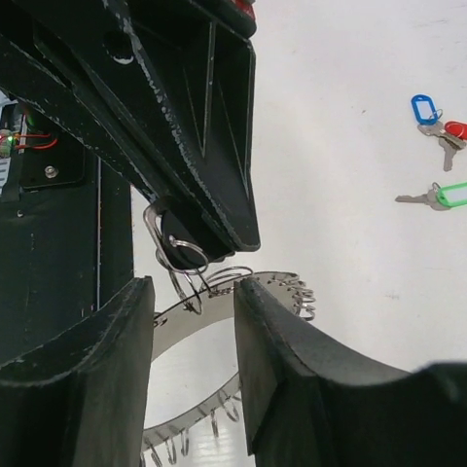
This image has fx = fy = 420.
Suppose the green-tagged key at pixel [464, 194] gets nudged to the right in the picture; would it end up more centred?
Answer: no
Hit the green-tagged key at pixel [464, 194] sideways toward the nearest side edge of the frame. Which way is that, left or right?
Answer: right
